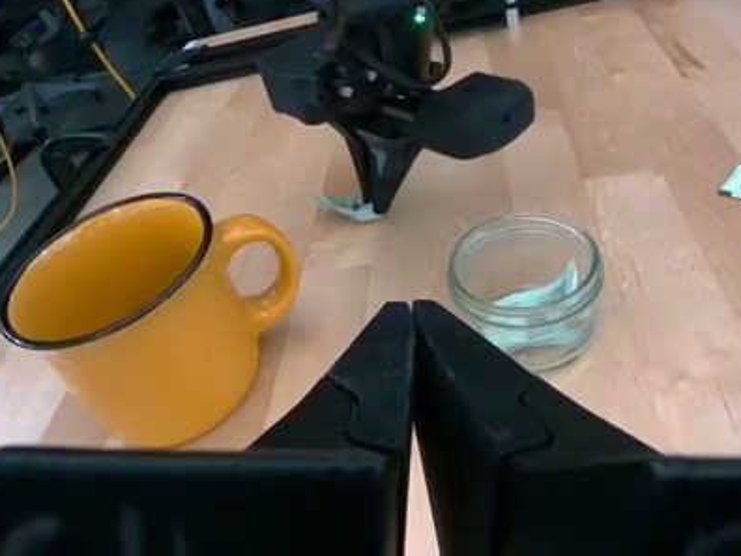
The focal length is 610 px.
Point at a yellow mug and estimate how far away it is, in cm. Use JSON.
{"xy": [150, 266], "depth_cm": 35.1}
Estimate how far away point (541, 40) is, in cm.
60.0
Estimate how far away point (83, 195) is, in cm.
59.4
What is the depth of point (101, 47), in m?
2.101
